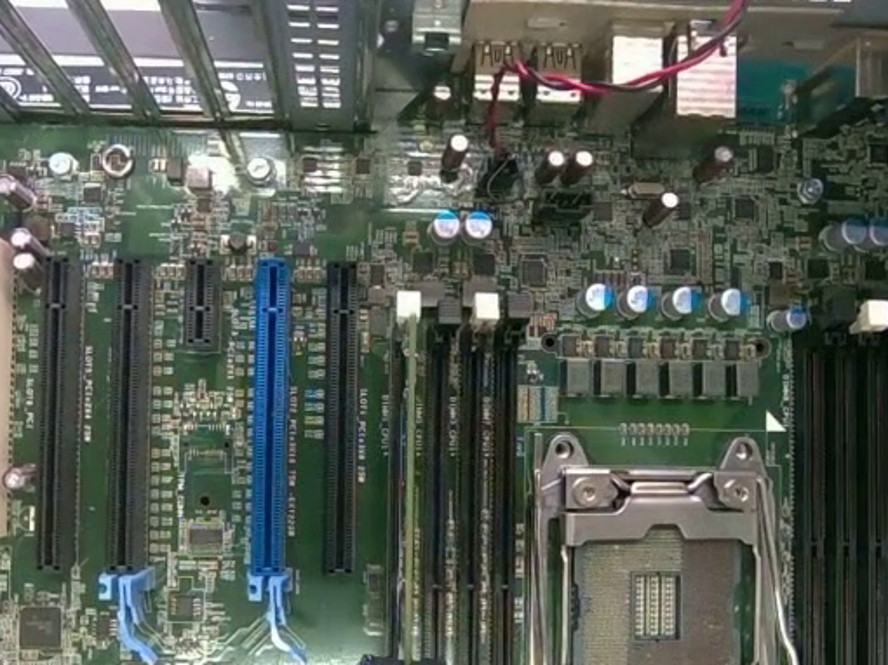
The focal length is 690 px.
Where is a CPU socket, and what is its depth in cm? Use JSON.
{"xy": [662, 648], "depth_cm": 20.4}
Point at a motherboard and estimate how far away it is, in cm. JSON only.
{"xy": [275, 425], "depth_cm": 19.7}
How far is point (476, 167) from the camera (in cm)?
20.8
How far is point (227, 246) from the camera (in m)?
0.205
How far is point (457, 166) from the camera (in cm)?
20.5
